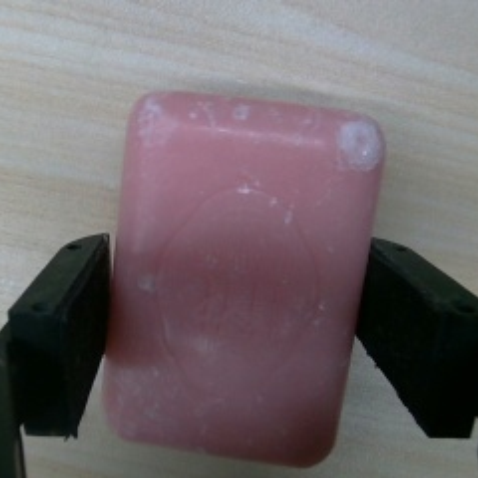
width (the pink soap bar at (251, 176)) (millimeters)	48
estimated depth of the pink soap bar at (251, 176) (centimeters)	8
